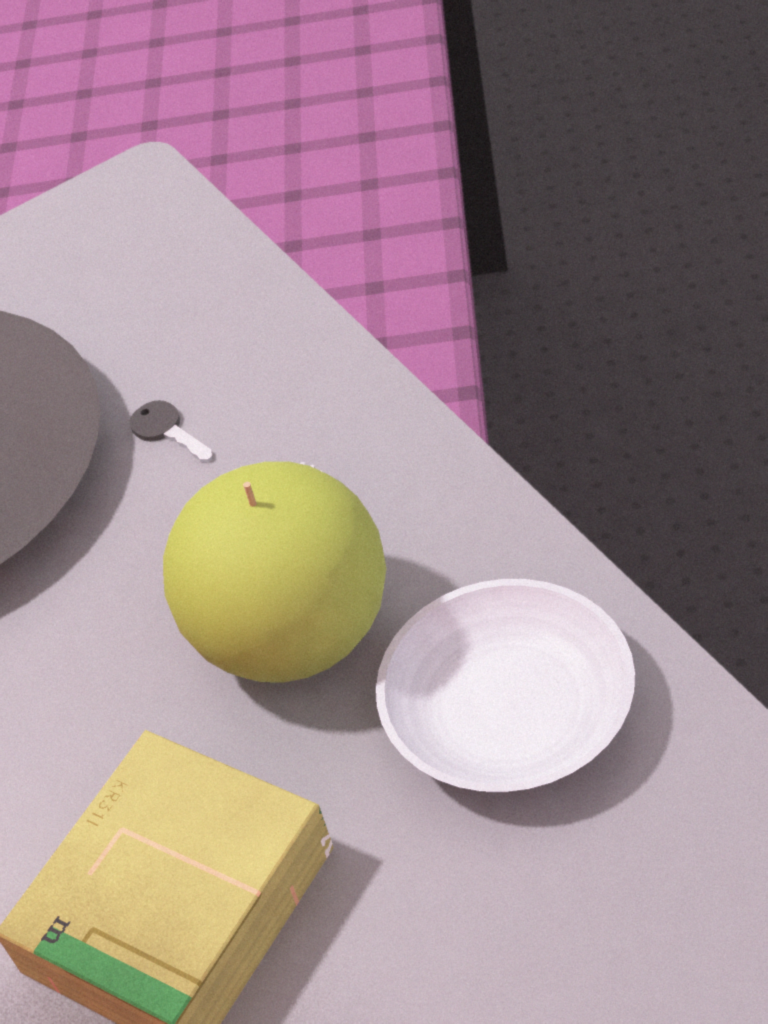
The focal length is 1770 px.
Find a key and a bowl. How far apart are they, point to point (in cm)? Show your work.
Key: at (165, 427), depth ≈ 74.4 cm
Bowl: at (505, 685), depth ≈ 62.9 cm
Gap in the image plane ≈ 16.6 cm
Depth gap = 74.4 - 62.9 = 11.5 cm
Straight-line distance = √(gap in the image plane² + depth gap²) = √(16.6² + 11.5²) = 20.2 cm
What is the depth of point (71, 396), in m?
0.748
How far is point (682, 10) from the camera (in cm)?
248.6
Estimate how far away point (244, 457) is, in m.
0.730
